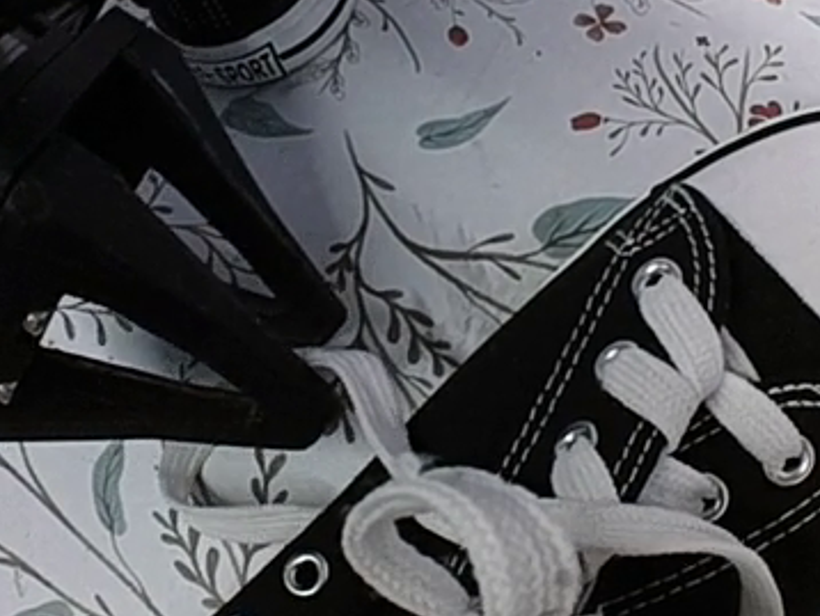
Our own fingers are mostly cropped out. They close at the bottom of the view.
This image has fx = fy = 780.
**How big is the gap between the gripper tips and the knot? A rough figure will do.**
0.01 metres

